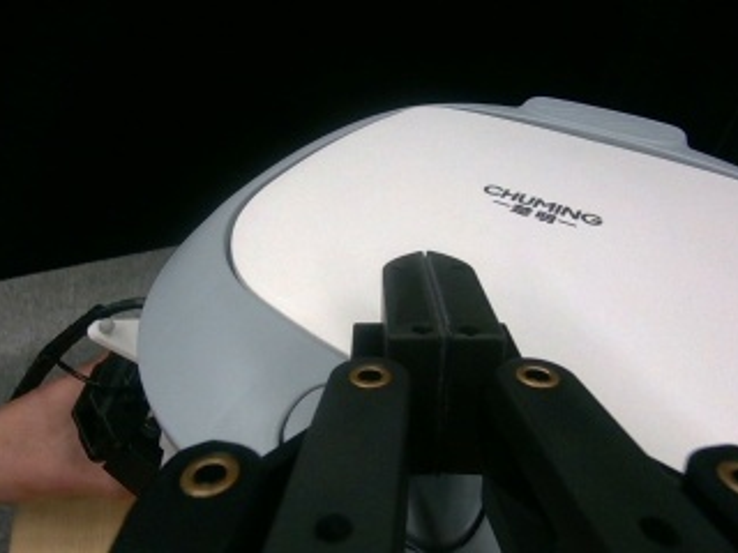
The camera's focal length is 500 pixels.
The camera sees point (365, 374) at a depth of 7.3 cm.
The distance from the camera to point (40, 339) is 124.5 cm.
The camera sees point (395, 217) at a depth of 15.9 cm.
The distance between the lens and point (109, 277) is 141.5 cm.
Point (141, 471) has a depth from the camera of 26.8 cm.
The distance from the camera to point (95, 503) is 33.1 cm.
